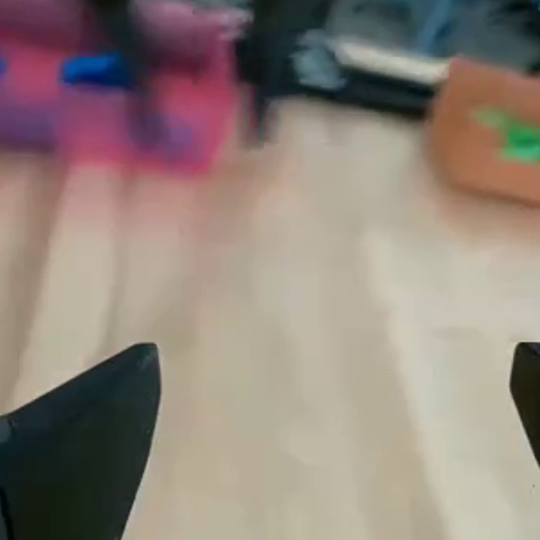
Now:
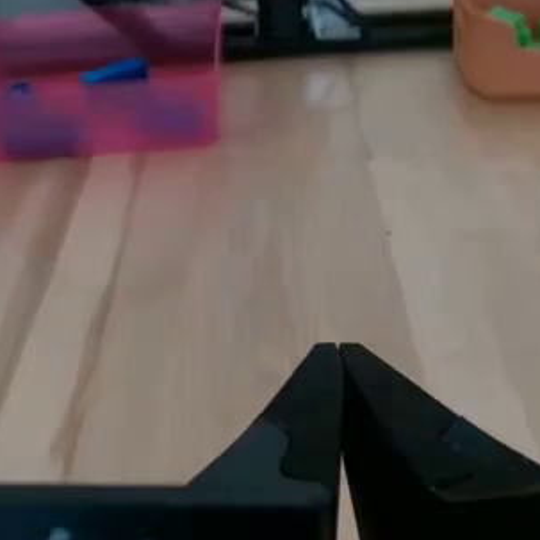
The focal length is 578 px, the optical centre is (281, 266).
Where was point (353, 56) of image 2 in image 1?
[333, 107]
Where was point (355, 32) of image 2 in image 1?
[341, 84]
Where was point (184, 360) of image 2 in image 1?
[201, 434]
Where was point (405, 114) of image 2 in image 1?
[385, 185]
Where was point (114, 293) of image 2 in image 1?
[115, 340]
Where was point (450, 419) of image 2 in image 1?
on the gripper
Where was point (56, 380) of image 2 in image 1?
hidden
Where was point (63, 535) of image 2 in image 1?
on the gripper
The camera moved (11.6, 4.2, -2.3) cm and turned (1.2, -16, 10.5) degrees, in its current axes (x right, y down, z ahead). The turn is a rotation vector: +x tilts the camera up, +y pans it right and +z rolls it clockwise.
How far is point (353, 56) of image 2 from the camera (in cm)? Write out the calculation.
Match in image 1: (333, 107)
Lens distortion: small
Corrected for the turn = (333, 107) rotated by (-1.2, 16, -10.5) degrees = (471, 88)
Disparity in x = 471 - 353 = 118 px
Pixels from centre = 471 - 281 = 190 px
Depth = (focal length * move right - pixels from centre * move ahead) / disparity = (578 * 11.6 - 190 * (-2.3)) / 118 = (6704.8 - (-437)) / 118 = 7141.8 / 118 = 60.5 cm
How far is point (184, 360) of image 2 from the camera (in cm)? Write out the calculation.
Match in image 1: (201, 434)
Lens distortion: small
Corrected for the turn = (201, 434) rotated by (-1.2, 16, -10.5) degrees = (396, 446)
Disparity in x = 396 - 184 = 212 px
Pixels from centre = 396 - 281 = 115 px
Depth = (focal length * move right - pixels from centre * move ahead) / disparity = (578 * 11.6 - 115 * (-2.3)) / 212 = (6704.8 - (-264.5)) / 212 = 6969.3 / 212 = 32.9 cm
